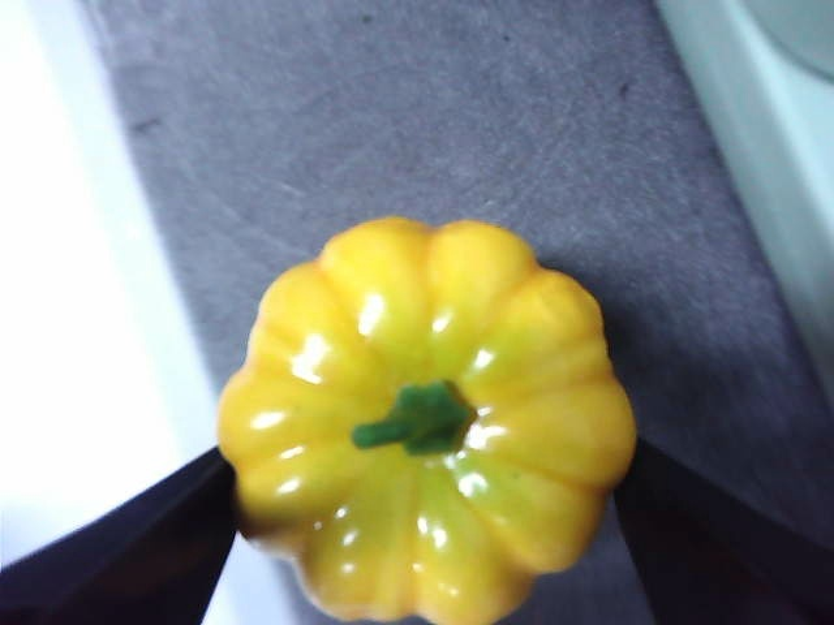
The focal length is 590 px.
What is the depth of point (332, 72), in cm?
17.3
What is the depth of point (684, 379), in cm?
15.6
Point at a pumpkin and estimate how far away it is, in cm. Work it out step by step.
Pixel: (425, 416)
Edge pixels: (219, 410), (635, 432)
Apparent span = sqrt((635 - 219)^2 + (432 - 410)^2) = 417 px
True span: about 7.1 cm
Depth = focal length * true span / apparent span = 590 * 7.1 / 417 = 10.0 cm
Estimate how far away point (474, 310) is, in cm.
9.8
